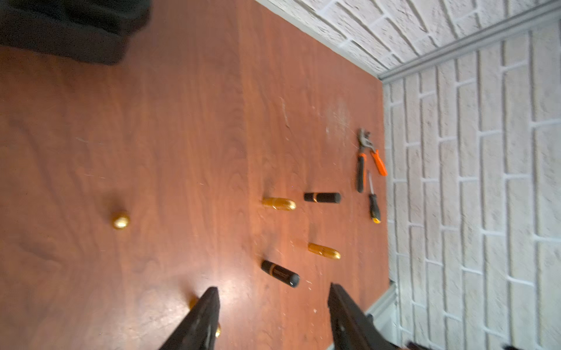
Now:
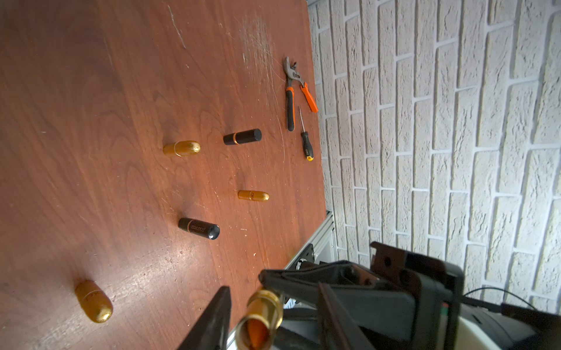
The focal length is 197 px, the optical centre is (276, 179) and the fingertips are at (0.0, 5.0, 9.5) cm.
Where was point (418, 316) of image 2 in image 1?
out of view
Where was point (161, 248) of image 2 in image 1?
[246, 284]
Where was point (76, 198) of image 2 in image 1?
[206, 231]
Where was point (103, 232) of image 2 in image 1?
[214, 260]
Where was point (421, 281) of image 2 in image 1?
out of view
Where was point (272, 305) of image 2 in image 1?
out of view
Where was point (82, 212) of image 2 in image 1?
[207, 242]
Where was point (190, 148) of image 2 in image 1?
[287, 205]
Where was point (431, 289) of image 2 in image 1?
out of view
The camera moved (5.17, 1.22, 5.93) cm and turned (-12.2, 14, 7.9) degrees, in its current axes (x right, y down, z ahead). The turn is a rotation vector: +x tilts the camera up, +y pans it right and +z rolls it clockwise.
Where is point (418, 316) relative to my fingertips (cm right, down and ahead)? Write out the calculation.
Same point in image 1: out of view, so can't triangulate
Depth by eye ≈ 11.1 cm
Right of the camera ≈ 8.1 cm
Down from the camera ≈ 7.2 cm
From the fingertips = (right, down, depth) - fingertips = (8.1, 7.2, 11.1) - (0.0, 5.0, 9.5) = (8.1, 2.2, 1.6) cm
Is that point where the fingertips would close? no
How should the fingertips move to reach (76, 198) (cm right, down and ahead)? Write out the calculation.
Same point in image 1: (206, 231)
Lens distortion: small
Without the rotation = (206, 231) rotated by (12.2, -14, -7.9) degrees = (156, 205)
Disparity in x = 156 - 76 = 80 px
Pixels from centre = 156 - 276 = -120 px
Depth = (focal length * move right - pixels from centre * move ahead) / disparity = (197 * 5.17 - (-120) * 5.93) / 80 = (1018.49 - (-711.6)) / 80 = 1730.09 / 80 = 21.6 cm
Right of the camera ≈ -22.0 cm
Down from the camera ≈ 1.9 cm
From the fingertips = (right, down, depth) - fingertips = (-22.0, 1.9, 21.6) - (0.0, 5.0, 9.5) = (-22.0, -3.1, 12.1) cm
Is that point where the fingertips would close? no
